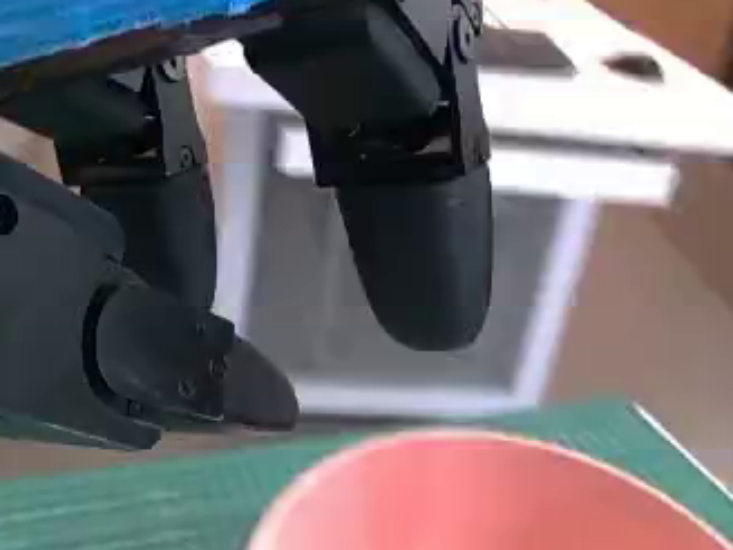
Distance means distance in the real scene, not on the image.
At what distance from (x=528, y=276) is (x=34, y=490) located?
1.15m

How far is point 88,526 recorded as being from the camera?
1.383 feet

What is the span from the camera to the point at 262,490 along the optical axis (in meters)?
0.47

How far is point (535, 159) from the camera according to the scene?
1.20m

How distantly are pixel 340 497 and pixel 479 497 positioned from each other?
6.9 cm

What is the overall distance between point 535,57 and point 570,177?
18.4 cm

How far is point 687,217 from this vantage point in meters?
2.92

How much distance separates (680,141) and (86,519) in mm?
992

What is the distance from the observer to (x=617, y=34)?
143.6 cm

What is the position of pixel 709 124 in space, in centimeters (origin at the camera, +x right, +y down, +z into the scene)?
(45.9, -20.3, 118.1)

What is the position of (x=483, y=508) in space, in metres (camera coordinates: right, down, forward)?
(0.050, 0.100, 0.382)

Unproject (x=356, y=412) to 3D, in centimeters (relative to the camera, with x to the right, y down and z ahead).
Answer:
(-1.9, 24.1, 156.3)

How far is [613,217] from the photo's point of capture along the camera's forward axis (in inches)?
110.56

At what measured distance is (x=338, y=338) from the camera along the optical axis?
58.64 inches

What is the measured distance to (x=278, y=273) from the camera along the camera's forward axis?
1.39 m

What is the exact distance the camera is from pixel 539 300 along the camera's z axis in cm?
151.4
